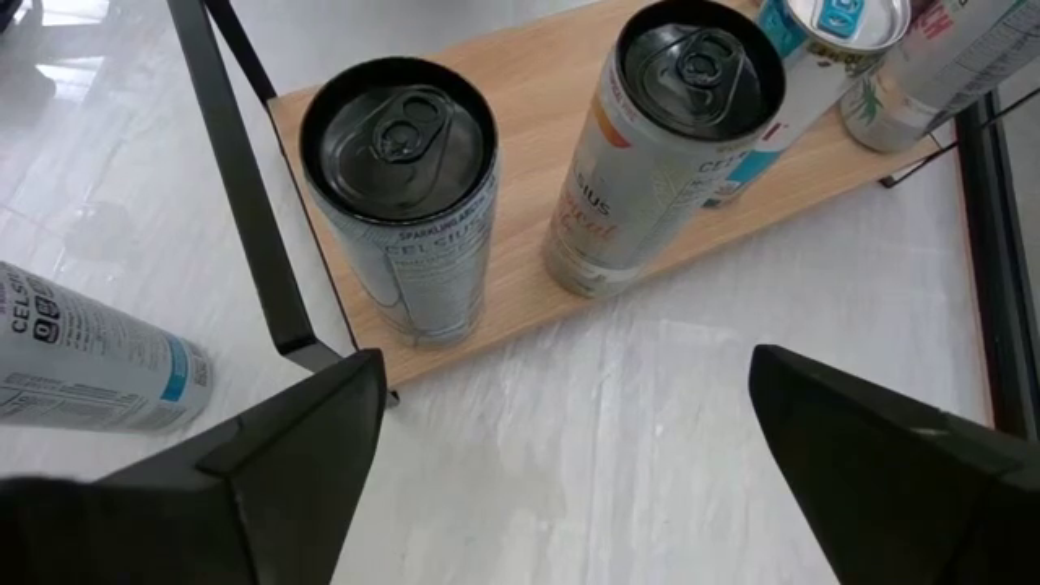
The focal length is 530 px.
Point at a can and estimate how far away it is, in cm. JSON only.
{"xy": [99, 372], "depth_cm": 21.4}
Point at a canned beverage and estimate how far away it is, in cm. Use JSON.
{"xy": [688, 96], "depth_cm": 16.1}
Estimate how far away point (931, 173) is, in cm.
40.9
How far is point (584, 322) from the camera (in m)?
0.343
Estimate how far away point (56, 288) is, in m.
0.202
